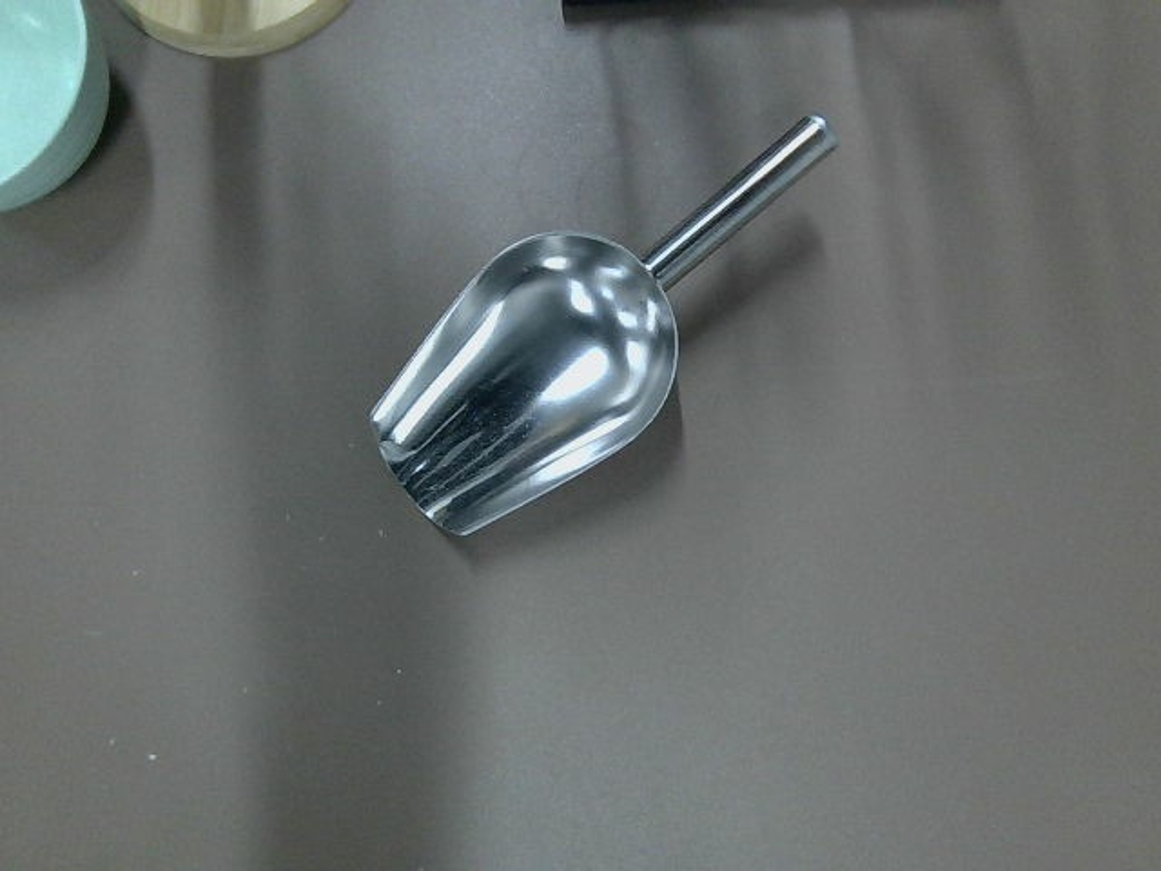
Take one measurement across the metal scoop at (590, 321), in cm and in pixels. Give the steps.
True size ≈ 19.4 cm
Edges: (414, 498), (732, 180)
Size in the image = sqrt((732 - 414)^2 + (498 - 180)^2) = 450 px
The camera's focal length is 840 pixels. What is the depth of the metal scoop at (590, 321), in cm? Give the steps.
Depth = focal length * true size / size in the image = 840 * 19.4 / 450 = 36.2 cm
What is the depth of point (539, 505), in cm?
37.9
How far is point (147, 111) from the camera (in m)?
0.405
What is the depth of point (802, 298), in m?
0.387
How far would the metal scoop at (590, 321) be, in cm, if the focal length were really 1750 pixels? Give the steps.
Depth = focal length * true size / size in the image = 1750 * 19.4 / 450 = 75.4 cm
